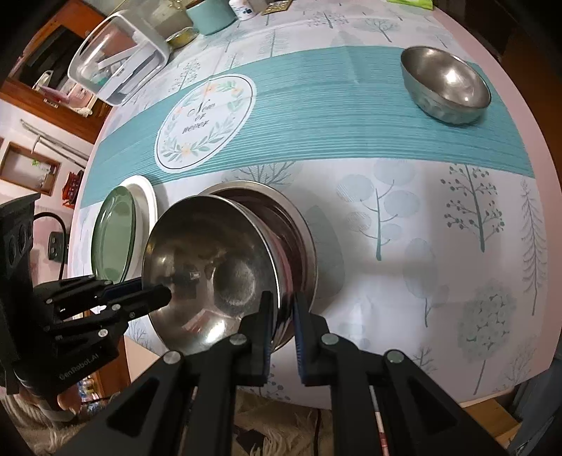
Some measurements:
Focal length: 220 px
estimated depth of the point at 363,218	188 millimeters
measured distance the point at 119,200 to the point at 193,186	152 millimeters
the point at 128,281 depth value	143 millimeters
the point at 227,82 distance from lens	283 millimeters
